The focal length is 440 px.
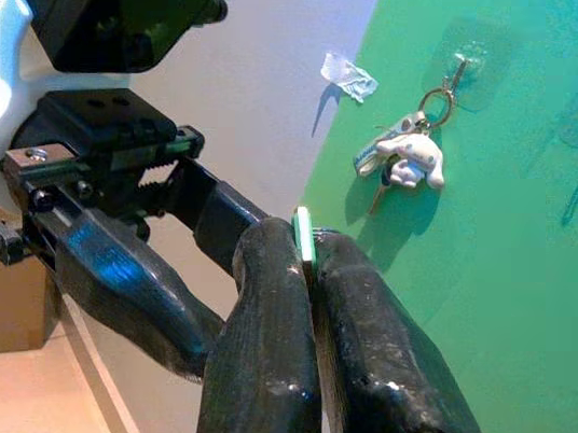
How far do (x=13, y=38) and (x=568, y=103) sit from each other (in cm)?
28.1

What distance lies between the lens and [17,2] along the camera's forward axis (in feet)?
0.398

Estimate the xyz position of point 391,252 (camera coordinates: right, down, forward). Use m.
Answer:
(0.083, 0.029, 0.353)

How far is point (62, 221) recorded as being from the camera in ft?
0.417

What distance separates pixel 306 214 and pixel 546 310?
9.76 inches

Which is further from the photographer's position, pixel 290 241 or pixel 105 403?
pixel 105 403

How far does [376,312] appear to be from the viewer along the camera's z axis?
2.60 inches

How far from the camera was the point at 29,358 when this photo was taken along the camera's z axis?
3.192ft

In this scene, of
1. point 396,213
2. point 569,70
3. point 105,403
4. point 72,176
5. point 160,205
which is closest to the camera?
point 72,176

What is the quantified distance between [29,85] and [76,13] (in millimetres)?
36

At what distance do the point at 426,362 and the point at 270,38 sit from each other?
448 mm

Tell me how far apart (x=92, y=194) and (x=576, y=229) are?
264 millimetres

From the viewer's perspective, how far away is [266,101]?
1.526 ft

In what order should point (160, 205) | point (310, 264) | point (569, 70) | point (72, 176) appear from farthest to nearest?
point (569, 70) > point (160, 205) > point (72, 176) > point (310, 264)

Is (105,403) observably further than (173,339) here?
Yes

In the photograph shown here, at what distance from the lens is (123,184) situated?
6.10 inches

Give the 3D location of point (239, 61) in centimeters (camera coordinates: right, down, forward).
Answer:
(-5.6, -17.6, 49.5)

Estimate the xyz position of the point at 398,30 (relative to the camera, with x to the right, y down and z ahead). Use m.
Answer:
(0.084, -0.143, 0.340)

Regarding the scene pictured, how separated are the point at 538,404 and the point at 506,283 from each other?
0.078 metres

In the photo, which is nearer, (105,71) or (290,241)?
(290,241)

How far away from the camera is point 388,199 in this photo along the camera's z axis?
0.352 m

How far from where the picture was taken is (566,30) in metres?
0.262

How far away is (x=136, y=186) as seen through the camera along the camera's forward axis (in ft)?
0.532
